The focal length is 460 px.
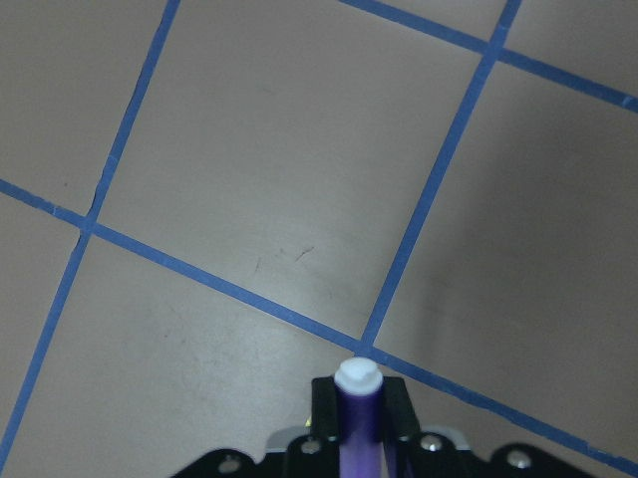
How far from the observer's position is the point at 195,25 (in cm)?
35.8

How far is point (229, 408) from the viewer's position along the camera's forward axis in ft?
1.20

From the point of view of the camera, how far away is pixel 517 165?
0.34 meters

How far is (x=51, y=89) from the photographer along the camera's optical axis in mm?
374

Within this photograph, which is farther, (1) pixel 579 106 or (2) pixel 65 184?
(2) pixel 65 184

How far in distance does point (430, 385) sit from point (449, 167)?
0.16 m

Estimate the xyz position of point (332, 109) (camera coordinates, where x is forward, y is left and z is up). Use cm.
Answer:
(34.9, -0.8, 10.0)

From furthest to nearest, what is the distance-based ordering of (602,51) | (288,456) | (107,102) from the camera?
(107,102) → (602,51) → (288,456)

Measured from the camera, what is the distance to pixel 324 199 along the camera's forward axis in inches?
13.86

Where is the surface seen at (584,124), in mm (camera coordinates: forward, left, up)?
(329, -188, 83)

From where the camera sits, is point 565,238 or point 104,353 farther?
point 104,353

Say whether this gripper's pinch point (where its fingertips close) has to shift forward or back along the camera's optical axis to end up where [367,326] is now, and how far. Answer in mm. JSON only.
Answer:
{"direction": "forward", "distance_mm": 192}

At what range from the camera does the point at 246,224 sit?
1.180ft

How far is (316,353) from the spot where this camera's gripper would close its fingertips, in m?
0.20

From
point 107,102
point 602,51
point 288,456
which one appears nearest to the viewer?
point 288,456

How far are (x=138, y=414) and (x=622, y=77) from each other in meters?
0.45

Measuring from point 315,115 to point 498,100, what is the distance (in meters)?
0.13

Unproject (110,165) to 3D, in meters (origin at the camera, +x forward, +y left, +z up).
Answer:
(0.370, 0.169, 0.060)

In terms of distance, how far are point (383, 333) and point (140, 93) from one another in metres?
0.27

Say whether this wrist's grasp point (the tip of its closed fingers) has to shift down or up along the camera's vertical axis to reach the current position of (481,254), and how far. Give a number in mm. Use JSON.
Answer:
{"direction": "up", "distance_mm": 47}

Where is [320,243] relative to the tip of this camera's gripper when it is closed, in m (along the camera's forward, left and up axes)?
(0.193, 0.013, 0.055)

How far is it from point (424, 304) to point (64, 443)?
31.8 cm

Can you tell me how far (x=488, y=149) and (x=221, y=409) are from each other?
0.937 feet

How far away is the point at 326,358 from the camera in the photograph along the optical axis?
0.36m

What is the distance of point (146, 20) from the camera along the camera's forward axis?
14.27 inches

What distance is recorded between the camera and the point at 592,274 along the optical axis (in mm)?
332

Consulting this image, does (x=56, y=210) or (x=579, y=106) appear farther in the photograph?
(x=56, y=210)
